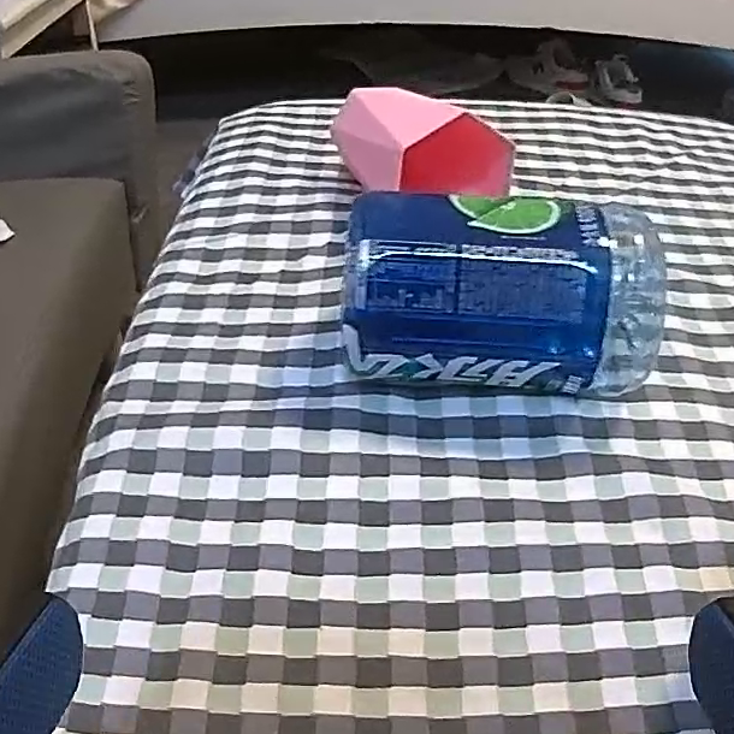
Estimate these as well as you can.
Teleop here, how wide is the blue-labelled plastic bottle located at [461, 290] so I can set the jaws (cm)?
Approx. 6.8 centimeters
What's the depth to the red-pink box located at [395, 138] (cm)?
Approx. 31.9 centimeters
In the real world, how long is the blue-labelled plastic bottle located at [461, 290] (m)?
Approx. 0.110 meters
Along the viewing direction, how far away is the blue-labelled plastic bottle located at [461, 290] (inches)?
Approx. 9.4 inches
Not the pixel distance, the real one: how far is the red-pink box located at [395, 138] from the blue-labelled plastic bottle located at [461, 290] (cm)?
Approx. 11.5 centimeters
